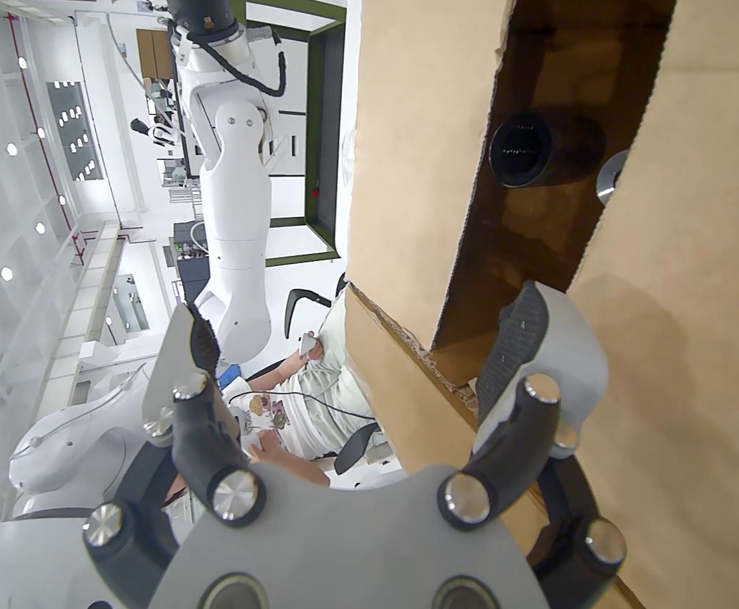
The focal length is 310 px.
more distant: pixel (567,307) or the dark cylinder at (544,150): the dark cylinder at (544,150)
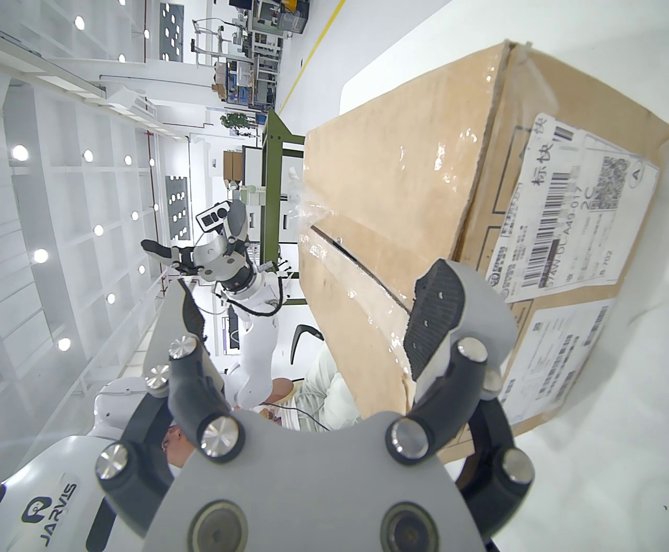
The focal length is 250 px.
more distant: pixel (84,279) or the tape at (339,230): pixel (84,279)
